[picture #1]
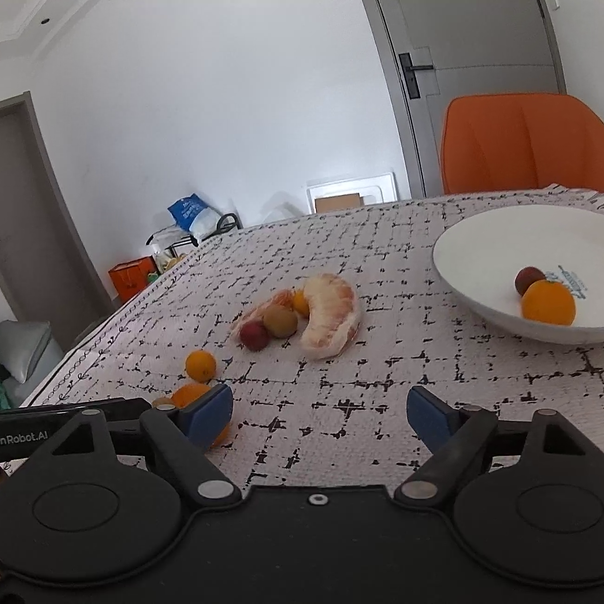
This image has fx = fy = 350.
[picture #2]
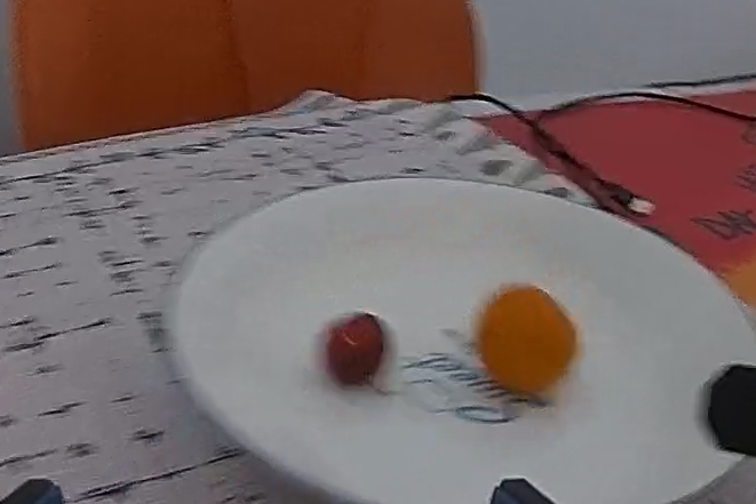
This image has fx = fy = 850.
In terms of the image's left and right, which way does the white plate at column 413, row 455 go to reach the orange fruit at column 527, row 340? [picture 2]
Right.
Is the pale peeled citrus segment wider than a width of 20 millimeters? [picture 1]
Yes.
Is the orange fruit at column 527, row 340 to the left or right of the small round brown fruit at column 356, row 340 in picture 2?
Right.
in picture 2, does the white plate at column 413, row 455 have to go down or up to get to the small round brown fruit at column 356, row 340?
Up.
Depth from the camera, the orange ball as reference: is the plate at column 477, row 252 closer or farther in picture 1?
Farther.
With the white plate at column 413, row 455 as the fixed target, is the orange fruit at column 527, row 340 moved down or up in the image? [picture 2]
Down.
